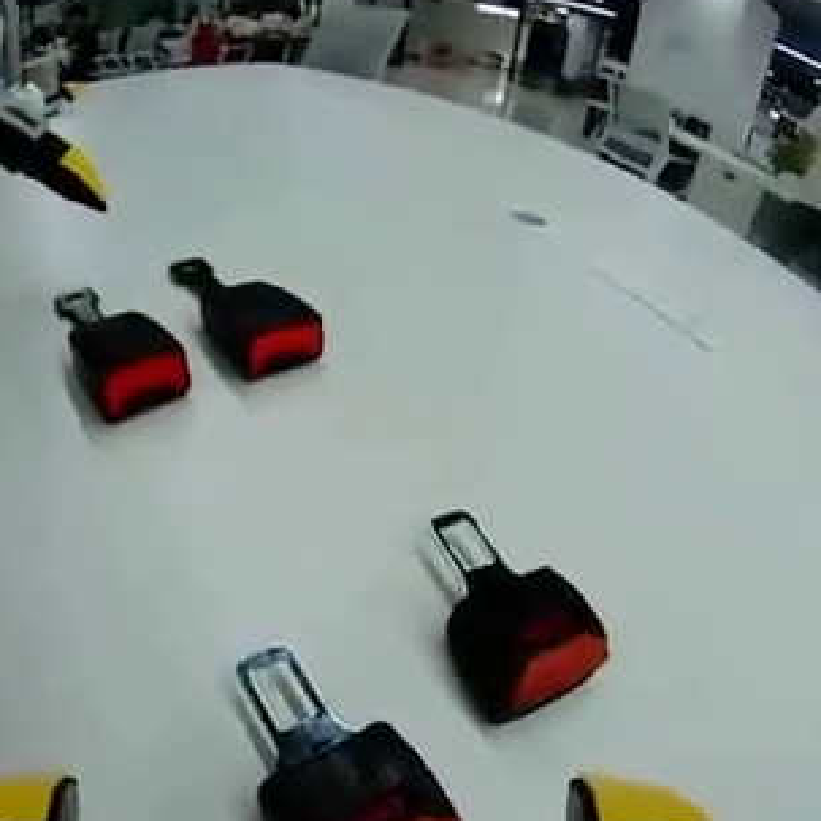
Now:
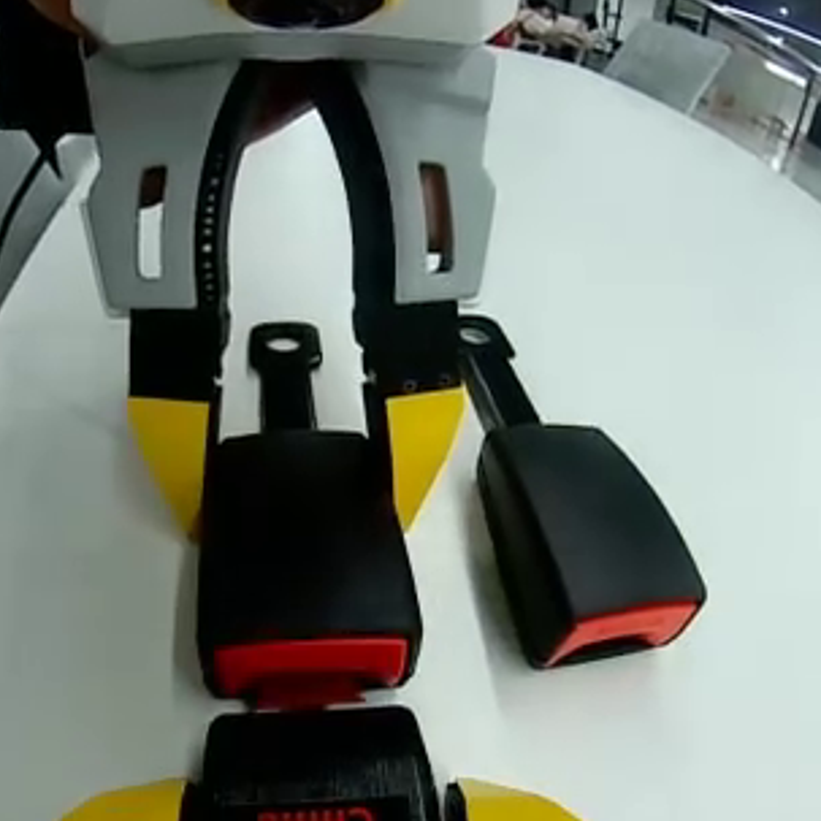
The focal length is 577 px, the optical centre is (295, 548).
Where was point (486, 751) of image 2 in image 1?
[229, 426]
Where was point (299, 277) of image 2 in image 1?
[80, 277]
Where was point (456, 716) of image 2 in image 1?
[210, 418]
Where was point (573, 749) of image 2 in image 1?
[276, 417]
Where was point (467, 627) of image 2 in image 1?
[206, 388]
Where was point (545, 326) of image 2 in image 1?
[232, 261]
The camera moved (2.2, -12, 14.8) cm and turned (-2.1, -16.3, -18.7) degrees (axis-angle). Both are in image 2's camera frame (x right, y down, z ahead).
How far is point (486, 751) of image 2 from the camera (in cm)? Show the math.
Match in image 1: (229, 426)
Lens distortion: too large to triangulate
Depth by eye ≈ 13.6 cm
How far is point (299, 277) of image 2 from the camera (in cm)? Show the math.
Match in image 1: (80, 277)
Lens distortion: too large to triangulate
Depth by eye ≈ 25.7 cm
